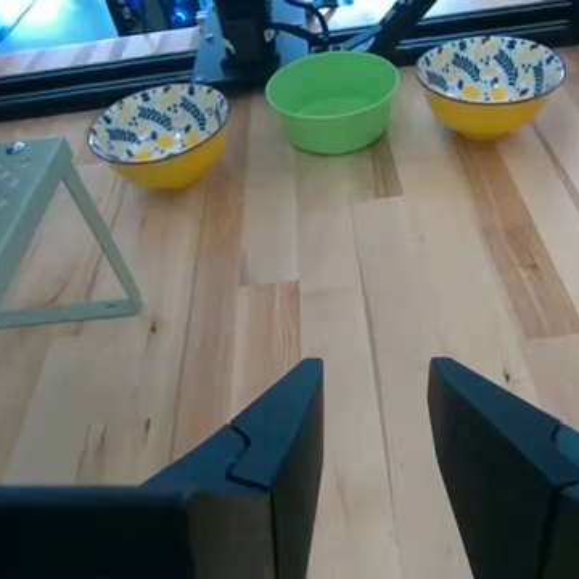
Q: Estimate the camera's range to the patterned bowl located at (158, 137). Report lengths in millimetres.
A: 486 millimetres
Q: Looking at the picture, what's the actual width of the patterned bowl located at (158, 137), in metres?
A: 0.117 metres
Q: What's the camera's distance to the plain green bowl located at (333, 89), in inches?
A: 20.0 inches
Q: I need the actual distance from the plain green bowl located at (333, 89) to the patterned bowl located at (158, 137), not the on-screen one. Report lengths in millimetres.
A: 174 millimetres
